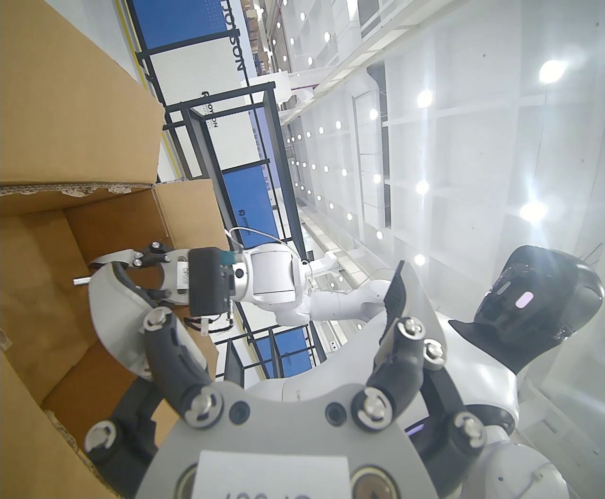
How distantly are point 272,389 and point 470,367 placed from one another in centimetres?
42.3

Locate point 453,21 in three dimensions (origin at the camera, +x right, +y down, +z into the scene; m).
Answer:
(2.995, -4.210, 3.641)

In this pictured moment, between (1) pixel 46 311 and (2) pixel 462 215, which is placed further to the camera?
(2) pixel 462 215

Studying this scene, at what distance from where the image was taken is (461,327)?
47.3cm

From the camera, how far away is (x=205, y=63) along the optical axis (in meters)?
2.341

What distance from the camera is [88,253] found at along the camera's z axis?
379 mm

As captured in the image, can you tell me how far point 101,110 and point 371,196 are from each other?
7.306m

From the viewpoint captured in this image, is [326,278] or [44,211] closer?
[44,211]

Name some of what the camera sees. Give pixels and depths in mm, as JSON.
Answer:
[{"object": "box", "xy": [47, 246], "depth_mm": 304}]

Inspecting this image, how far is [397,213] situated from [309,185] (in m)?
3.788

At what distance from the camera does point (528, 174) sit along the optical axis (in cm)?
349.9

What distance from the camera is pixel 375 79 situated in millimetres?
5645

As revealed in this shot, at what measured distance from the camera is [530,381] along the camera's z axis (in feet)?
11.070

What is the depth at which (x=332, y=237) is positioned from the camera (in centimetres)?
833.3

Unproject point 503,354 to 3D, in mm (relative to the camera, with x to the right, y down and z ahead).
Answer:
(431, 203, 424)

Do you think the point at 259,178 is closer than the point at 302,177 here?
Yes

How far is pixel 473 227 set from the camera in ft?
14.382

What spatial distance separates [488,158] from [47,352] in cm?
568.1
